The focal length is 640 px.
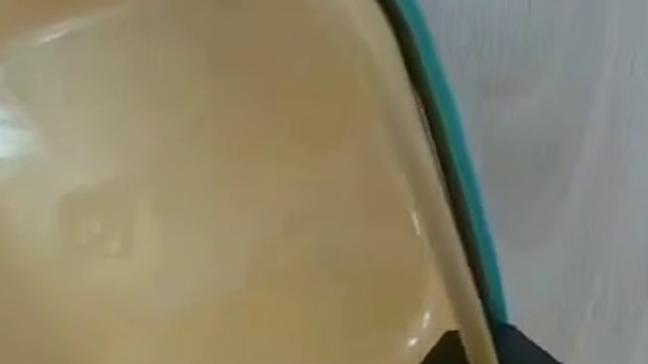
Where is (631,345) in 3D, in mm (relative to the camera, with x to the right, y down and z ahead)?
(90, 48, 175)

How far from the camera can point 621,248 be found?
17.0 centimetres

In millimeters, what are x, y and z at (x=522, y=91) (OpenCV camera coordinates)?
(51, -23, 163)

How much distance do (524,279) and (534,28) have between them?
6.8 centimetres

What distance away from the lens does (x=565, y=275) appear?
0.172 m

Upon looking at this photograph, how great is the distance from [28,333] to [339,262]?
0.073 m

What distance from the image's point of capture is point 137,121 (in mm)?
145

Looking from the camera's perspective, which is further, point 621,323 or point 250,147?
point 621,323

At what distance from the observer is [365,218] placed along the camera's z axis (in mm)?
135

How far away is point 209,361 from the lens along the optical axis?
148 mm

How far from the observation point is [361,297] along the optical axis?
13.8cm

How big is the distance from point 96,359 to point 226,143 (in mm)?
59

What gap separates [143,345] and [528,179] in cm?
10.5

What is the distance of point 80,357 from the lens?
0.498ft

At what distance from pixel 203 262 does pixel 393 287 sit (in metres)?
0.043

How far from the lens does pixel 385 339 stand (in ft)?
0.446

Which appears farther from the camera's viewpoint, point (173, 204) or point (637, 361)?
point (637, 361)

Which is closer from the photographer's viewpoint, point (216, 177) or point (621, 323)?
point (216, 177)

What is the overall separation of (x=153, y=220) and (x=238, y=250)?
19 mm

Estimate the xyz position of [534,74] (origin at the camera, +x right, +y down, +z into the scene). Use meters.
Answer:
(0.054, -0.028, 0.162)

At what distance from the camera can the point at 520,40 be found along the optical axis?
0.161 m
